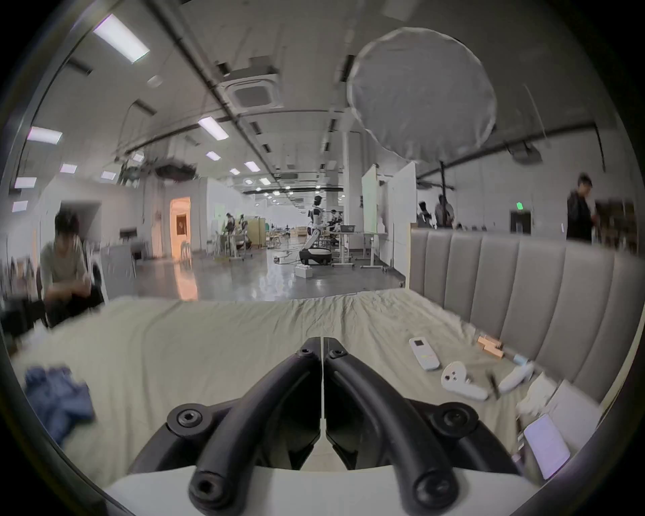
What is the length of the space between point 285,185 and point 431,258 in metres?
7.481

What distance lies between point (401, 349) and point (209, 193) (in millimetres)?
7707

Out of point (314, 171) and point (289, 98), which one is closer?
point (289, 98)

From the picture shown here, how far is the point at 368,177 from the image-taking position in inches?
159.50

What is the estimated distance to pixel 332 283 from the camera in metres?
2.901

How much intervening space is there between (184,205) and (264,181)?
3446 mm

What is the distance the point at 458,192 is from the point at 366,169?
458.5 centimetres

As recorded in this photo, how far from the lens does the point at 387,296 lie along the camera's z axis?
934 mm

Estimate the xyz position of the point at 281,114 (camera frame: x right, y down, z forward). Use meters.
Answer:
(-1.403, -4.835, 5.132)

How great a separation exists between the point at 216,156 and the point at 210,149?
1.219 feet

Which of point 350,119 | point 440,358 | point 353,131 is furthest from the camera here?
point 353,131

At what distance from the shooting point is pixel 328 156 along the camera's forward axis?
22.462 ft

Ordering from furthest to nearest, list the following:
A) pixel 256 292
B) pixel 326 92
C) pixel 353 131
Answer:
pixel 353 131
pixel 326 92
pixel 256 292

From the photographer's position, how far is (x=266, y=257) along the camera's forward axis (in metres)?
5.506

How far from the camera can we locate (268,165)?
716.5 centimetres

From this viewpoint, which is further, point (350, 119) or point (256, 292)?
point (350, 119)

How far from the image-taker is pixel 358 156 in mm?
5586

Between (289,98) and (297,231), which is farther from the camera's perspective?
(297,231)

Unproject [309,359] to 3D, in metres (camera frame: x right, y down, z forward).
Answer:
(-0.007, 0.049, 0.085)

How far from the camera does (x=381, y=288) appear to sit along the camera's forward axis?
2.562 metres

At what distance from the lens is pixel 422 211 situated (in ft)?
14.433

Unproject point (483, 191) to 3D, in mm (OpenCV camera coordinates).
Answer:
(6026, -2506, 5165)

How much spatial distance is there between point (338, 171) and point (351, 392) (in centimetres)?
795.7
